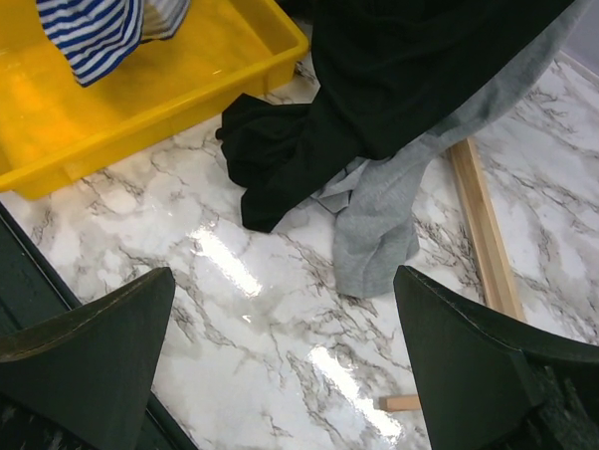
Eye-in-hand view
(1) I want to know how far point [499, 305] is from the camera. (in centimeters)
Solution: 39.9 centimeters from the camera.
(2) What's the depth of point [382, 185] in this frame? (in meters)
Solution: Around 0.411 meters.
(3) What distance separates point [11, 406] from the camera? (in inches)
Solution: 2.6 inches or so.
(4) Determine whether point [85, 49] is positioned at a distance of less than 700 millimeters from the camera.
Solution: yes
